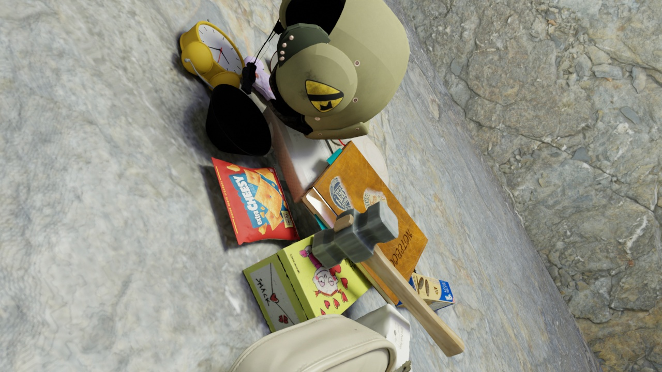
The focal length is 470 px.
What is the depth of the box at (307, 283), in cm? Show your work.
Edges: (260, 309), (354, 265)
True size: about 15.7 cm
Apparent size = sqrt((354 - 260)^2 + (309 - 265)^2) = 104 px
Depth = focal length * true size / apparent size = 470 * 15.7 / 104 = 71.0 cm
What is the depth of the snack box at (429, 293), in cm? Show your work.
Edges: (415, 272), (446, 306)
True size: about 10.2 cm
Apparent size = sqrt((446 - 415)^2 + (306 - 272)^2) = 46 px
Depth = focal length * true size / apparent size = 470 * 10.2 / 46 = 104.2 cm
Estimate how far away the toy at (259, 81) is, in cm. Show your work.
Edges: (252, 56), (267, 101)
True size: about 9.0 cm
Apparent size = sqrt((267 - 252)^2 + (101 - 56)^2) = 47 px
Depth = focal length * true size / apparent size = 470 * 9.0 / 47 = 90.0 cm
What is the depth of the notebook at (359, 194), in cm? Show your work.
Edges: (326, 168), (412, 273)
True size: about 22.3 cm
Apparent size = sqrt((412 - 326)^2 + (273 - 168)^2) = 136 px
Depth = focal length * true size / apparent size = 470 * 22.3 / 136 = 77.1 cm
